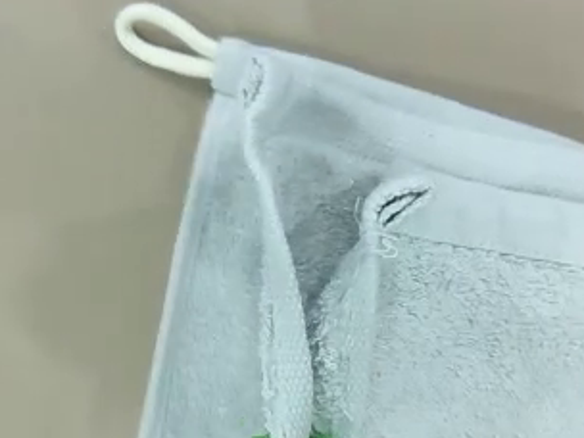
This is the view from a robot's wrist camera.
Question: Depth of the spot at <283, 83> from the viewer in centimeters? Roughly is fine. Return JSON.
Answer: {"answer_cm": 22}

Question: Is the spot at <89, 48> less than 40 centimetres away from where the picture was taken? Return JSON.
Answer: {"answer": true}

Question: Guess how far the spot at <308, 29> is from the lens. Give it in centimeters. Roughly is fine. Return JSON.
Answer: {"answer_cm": 22}

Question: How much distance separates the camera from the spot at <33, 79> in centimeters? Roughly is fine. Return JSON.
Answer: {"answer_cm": 22}

